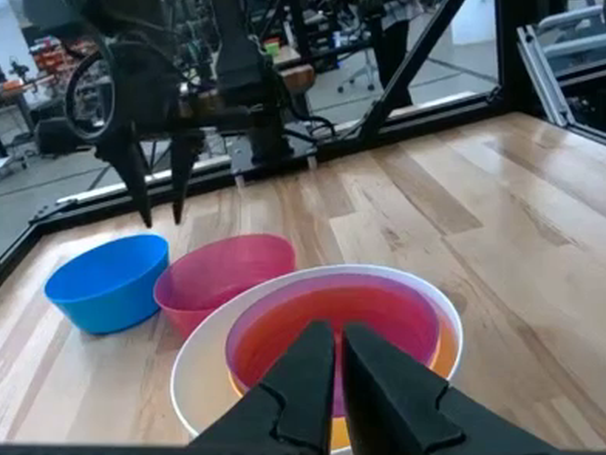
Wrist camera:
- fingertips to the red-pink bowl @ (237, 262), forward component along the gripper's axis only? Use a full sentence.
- The forward offset of the red-pink bowl @ (237, 262) from the gripper's fingertips along the gripper's axis is 35.9cm.
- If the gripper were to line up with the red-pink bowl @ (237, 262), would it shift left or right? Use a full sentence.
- The red-pink bowl @ (237, 262) is positioned to the gripper's left.
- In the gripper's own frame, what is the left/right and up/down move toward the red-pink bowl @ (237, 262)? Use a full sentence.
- To center the red-pink bowl @ (237, 262) on the tool axis, the gripper moves 6.4cm to the left and 10.8cm down.
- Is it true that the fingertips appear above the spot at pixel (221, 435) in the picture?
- Yes.
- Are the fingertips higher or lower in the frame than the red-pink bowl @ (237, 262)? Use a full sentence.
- In the frame, the fingertips appear lower than the red-pink bowl @ (237, 262).
